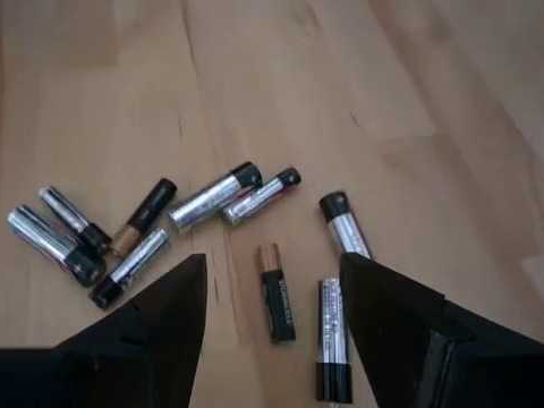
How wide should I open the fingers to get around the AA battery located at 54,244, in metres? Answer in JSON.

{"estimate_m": 0.012}

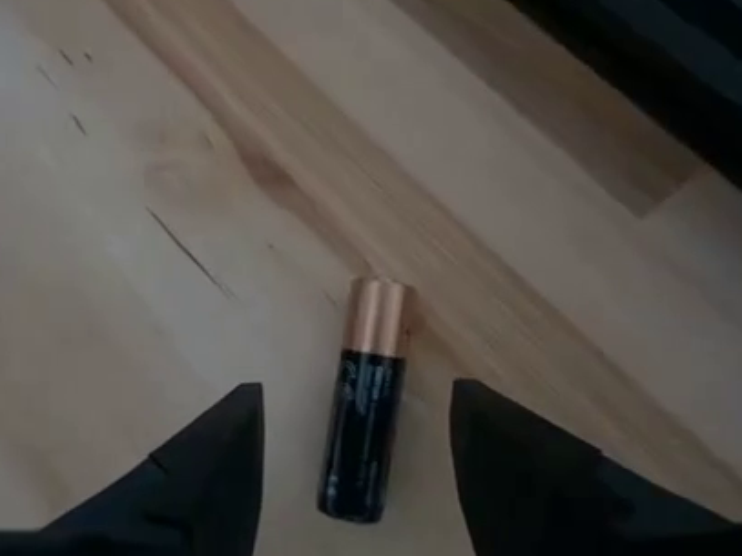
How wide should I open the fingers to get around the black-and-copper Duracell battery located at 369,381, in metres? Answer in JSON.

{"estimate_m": 0.013}

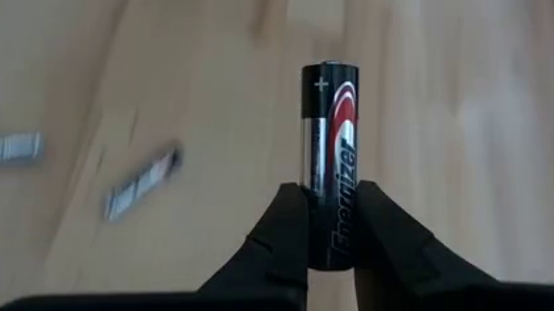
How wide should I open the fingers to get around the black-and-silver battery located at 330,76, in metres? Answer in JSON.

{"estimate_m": 0.013}

